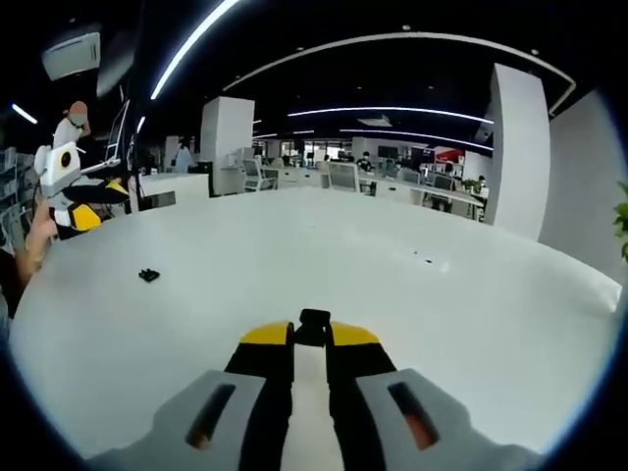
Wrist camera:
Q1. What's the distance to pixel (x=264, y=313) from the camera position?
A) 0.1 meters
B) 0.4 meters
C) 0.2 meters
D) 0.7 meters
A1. C

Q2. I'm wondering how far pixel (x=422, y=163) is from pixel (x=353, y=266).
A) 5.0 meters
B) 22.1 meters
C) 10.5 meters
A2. A

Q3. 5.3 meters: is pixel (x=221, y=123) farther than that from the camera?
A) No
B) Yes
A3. A

